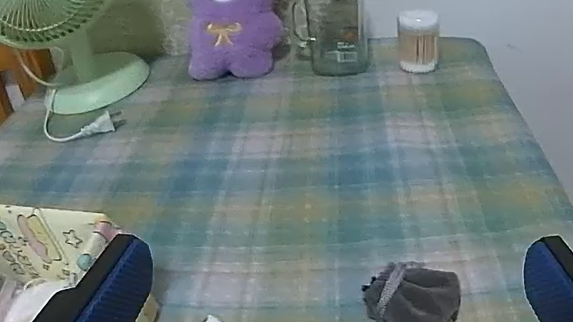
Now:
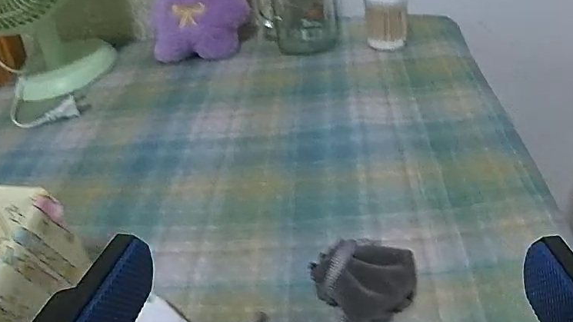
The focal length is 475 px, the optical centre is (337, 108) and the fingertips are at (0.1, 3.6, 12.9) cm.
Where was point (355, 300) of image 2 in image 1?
[406, 320]
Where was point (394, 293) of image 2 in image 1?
[441, 314]
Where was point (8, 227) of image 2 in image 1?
[63, 250]
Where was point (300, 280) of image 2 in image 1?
[349, 301]
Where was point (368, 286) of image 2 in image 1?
[419, 307]
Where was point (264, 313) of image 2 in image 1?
out of view
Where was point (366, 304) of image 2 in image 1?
out of view
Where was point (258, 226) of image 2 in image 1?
[305, 248]
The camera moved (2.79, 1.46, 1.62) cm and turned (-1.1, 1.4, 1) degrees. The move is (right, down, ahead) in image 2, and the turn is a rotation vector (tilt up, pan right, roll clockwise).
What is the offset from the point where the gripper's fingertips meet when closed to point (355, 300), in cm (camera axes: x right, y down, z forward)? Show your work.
Match in image 1: (406, 320)
Lens distortion: too large to triangulate
Estimated depth ≈ 25.3 cm
Right of the camera ≈ 1.0 cm
Down from the camera ≈ 10.8 cm
Offset = (right, down, depth) − fingertips = (1.0, 10.8, 25.3) − (0.1, 3.6, 12.9) = (0.9, 7.2, 12.4) cm
Between the fingers? no
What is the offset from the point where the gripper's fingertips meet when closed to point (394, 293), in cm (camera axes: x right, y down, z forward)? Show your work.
Match in image 1: (441, 314)
Lens distortion: too large to triangulate
Estimated depth ≈ 25.5 cm
Right of the camera ≈ 3.2 cm
Down from the camera ≈ 10.6 cm
Offset = (right, down, depth) − fingertips = (3.2, 10.6, 25.5) − (0.1, 3.6, 12.9) = (3.1, 7.0, 12.6) cm
Between the fingers? no
